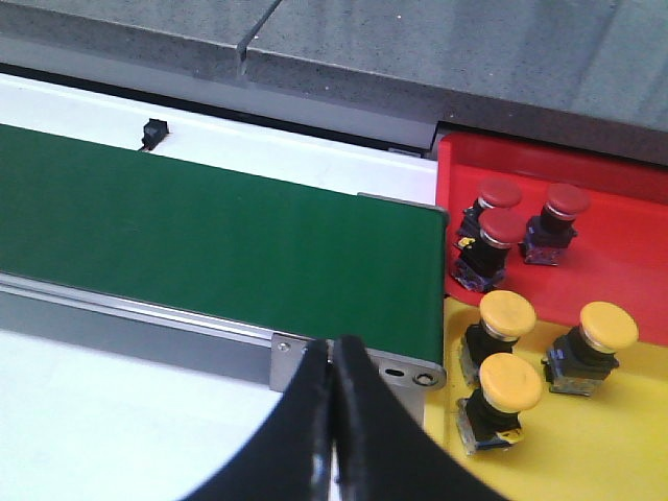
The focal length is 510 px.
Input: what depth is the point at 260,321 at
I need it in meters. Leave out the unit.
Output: 0.334
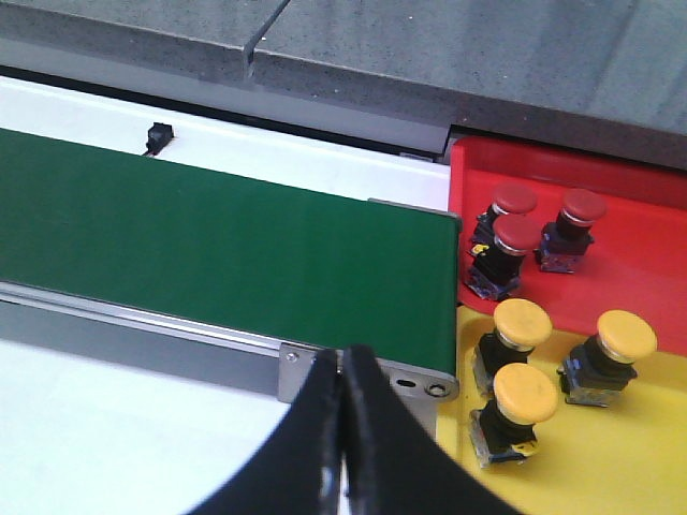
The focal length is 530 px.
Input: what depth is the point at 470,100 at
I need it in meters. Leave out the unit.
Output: 0.534
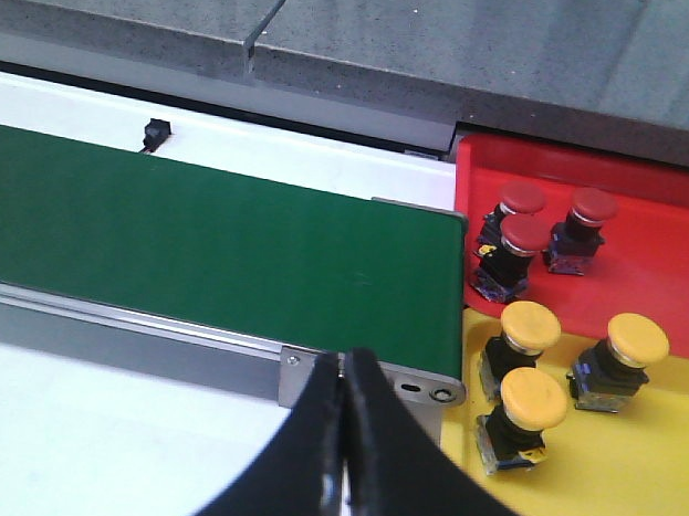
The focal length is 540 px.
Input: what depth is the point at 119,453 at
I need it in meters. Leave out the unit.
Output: 0.344
